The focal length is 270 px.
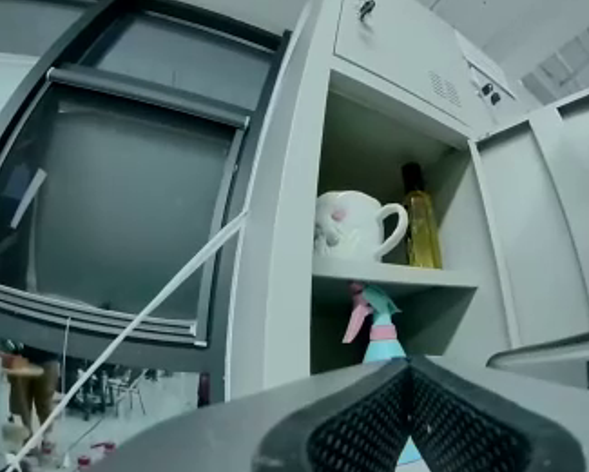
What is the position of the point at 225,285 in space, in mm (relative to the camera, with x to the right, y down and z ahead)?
(-213, 150, 877)

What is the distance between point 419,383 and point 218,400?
839 mm

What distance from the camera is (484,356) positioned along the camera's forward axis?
28.7cm

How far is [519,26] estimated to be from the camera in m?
1.089

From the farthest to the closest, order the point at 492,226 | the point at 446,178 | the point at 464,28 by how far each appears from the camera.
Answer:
1. the point at 464,28
2. the point at 446,178
3. the point at 492,226

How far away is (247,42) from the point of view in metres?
1.448

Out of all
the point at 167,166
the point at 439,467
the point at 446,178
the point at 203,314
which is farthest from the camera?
the point at 167,166

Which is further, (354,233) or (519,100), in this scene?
(519,100)

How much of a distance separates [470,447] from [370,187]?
19.43 inches

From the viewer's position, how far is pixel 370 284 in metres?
0.304

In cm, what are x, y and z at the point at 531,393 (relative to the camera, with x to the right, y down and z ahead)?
(6.8, 5.2, 5.6)

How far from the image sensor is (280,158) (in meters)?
0.262

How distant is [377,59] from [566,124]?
0.293m

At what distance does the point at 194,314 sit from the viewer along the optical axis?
87.9 cm

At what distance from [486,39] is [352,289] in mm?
2185

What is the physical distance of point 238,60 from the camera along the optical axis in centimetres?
140.0

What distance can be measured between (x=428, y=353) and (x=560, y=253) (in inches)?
10.71

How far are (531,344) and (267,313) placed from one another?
0.972 ft

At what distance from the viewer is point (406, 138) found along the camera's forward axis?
1.242 ft

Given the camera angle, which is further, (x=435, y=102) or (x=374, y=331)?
(x=435, y=102)

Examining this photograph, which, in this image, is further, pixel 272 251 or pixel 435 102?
pixel 435 102

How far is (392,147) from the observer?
40.3 cm

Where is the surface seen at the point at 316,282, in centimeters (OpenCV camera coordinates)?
(2.2, 5.0, 30.2)
